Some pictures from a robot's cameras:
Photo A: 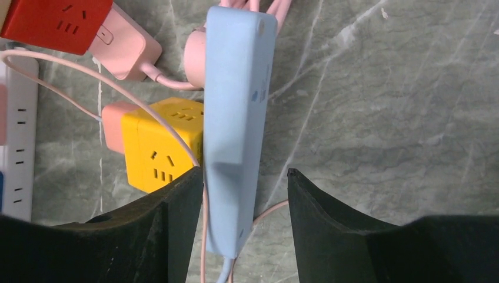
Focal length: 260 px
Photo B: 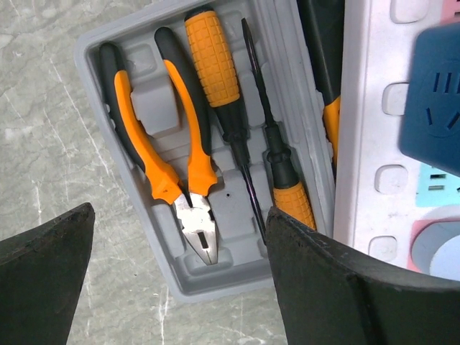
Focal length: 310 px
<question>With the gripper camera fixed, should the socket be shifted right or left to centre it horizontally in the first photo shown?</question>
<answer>right</answer>
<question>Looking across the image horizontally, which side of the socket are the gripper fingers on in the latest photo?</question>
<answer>left</answer>
